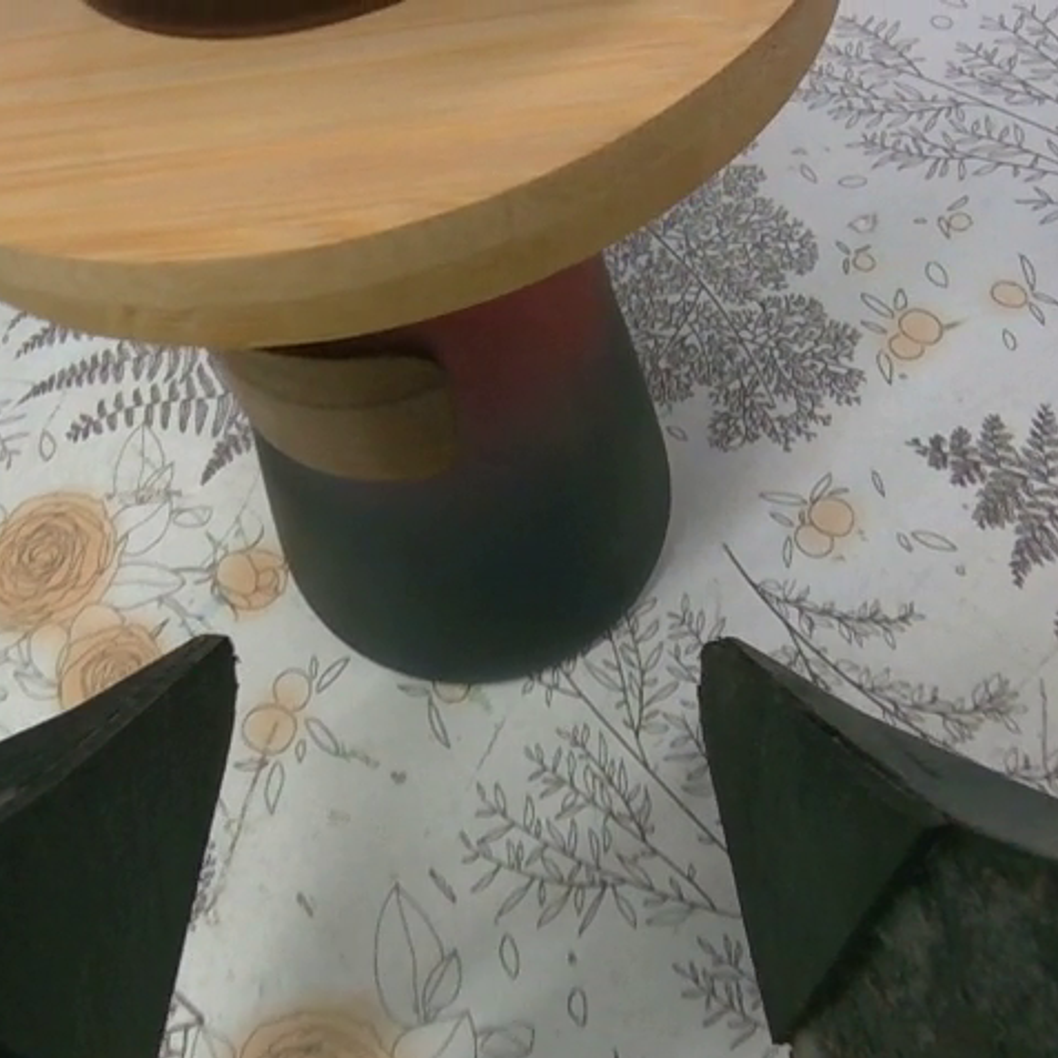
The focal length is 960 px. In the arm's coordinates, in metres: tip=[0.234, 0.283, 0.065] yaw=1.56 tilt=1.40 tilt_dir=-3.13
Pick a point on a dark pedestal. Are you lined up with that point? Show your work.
Dark pedestal: pixel (471, 533)
Where the gripper would land, going straight down: (463, 661)
Gap right in the image ≈ 0.000 m
Gap up in the image ≈ 0.029 m
Image right, in the arm's axes = (cos(yaw), sin(yaw)) = (cos(1.56), sin(1.56)) = (0.011, 1.000)
Image up, in the arm's axes = (-sin(yaw), cos(yaw)) = (-1.000, 0.011)
Move = gap right * image right + gap up * image up = 0.000 * (0.011, 1.000) + 0.029 * (-1.000, 0.011) = (-0.029, 0.000) m
Goal = tip + move = (0.234, 0.283) + (-0.029, 0.000) = (0.205, 0.283) m
Length of the move = sqrt((-0.029)^2 + 0.000^2) = 0.029 m
Lined up (within 0.02 m)? 0.029 >= 0.02, so no
